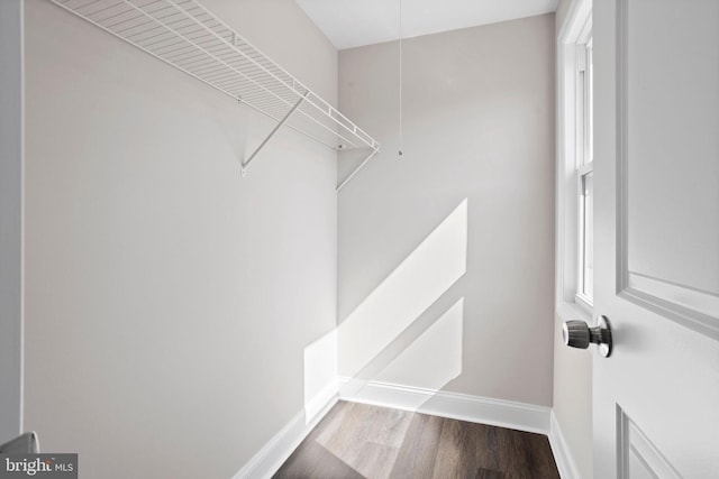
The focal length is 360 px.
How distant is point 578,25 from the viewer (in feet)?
5.23

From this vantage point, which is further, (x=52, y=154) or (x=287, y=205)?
(x=287, y=205)

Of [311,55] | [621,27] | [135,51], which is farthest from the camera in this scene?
[311,55]

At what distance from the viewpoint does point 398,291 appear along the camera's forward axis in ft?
7.52

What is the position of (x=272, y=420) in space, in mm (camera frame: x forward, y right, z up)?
(1733, -416, -864)

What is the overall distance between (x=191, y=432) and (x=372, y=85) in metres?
2.08

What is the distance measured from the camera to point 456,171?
2.15 m

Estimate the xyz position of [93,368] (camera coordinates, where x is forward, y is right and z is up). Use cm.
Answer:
(95, -69, -34)

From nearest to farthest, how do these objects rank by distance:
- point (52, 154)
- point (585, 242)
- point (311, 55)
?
1. point (52, 154)
2. point (585, 242)
3. point (311, 55)

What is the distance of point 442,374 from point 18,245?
2173 mm

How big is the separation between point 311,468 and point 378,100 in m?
2.08

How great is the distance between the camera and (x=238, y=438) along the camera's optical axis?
1503mm

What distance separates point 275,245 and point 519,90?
1585 mm

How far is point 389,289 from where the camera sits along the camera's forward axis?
231 cm

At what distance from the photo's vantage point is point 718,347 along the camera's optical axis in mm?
374

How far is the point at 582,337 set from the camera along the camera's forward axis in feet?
2.18

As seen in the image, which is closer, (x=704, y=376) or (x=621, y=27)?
(x=704, y=376)

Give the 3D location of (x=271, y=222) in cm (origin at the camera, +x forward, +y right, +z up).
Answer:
(170, -41, 8)

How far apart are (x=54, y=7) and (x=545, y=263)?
2.19m

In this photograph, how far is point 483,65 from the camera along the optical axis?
6.87ft

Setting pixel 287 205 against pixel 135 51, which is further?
pixel 287 205

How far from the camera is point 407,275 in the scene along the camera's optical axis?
2.27 meters

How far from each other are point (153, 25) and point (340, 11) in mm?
1229
